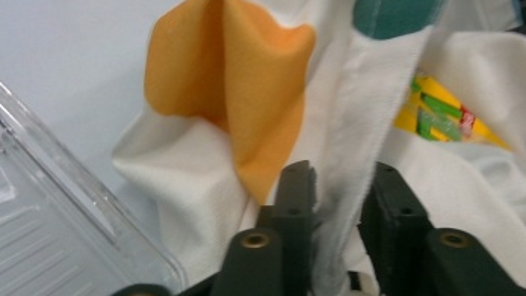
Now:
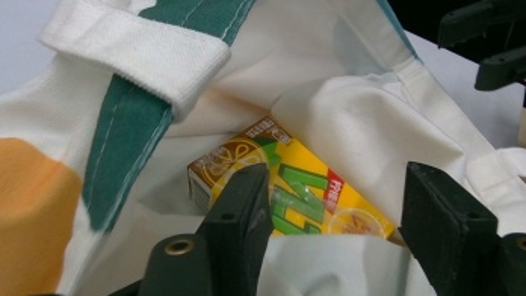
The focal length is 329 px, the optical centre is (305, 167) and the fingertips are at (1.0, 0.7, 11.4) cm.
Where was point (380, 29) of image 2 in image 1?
out of view
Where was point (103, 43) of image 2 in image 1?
out of view
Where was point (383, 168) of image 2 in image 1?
[513, 107]
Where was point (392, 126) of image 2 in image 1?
out of view
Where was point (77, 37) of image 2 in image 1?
out of view
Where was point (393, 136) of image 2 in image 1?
[525, 80]
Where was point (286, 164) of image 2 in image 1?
[425, 92]
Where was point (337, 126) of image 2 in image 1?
[472, 66]
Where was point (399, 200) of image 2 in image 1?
out of view
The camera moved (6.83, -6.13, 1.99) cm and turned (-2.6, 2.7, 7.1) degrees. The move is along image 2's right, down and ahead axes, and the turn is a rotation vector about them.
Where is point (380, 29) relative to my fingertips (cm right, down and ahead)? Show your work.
Match in image 1: out of view, so can't triangulate
Depth by eye ≈ 25.6 cm
Right of the camera ≈ 5.8 cm
Down from the camera ≈ -10.9 cm
Offset = (right, down, depth) − fingertips = (5.8, -10.9, 25.6) − (1.0, 0.7, 11.4) = (4.8, -11.6, 14.2) cm
Between the fingers? no
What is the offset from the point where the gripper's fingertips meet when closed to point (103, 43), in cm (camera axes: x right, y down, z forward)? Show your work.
Match in image 1: out of view, so can't triangulate
Depth by eye ≈ 9.5 cm
Right of the camera = (x − centre x) × depth ÷ focal length = (103 − 305) × 9.5 ÷ 329 = -5.8 cm
Down from the camera = (y − centre y) × depth ÷ focal length = (43 − 167) × 9.5 ÷ 329 = -3.6 cm
Offset = (right, down, depth) − fingertips = (-5.8, -3.6, 9.5) − (1.0, 0.7, 11.4) = (-6.8, -4.3, -1.9) cm
Between the fingers? no
